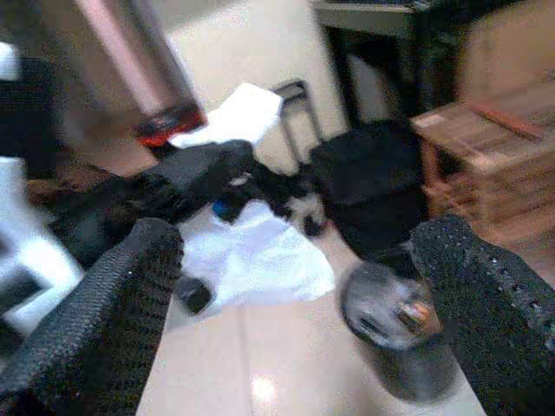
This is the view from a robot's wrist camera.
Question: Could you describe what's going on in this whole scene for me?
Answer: This is a blurry, tilted view of a cluttered room with a pale, shiny tiled floor, seen between two dark textured gripper fingers. A crumpled white sheet-like thing lies on the floor among dark items, with a dark round container holding some contents to its right. Further back are a black wheeled-style case with a raised handle and some wooden furniture.

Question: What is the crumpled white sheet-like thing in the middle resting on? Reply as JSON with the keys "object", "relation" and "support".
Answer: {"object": "crumpled white sheet-like thing", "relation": "on", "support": "floor"}

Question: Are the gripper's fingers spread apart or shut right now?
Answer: The gripper is open, with its two dark textured fingers spread apart.

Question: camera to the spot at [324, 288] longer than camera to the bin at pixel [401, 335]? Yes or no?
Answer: No

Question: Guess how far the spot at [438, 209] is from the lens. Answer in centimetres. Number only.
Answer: 81

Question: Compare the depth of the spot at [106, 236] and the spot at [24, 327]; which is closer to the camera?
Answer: spot at [24, 327]

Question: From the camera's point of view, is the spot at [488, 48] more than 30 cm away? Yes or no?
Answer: Yes

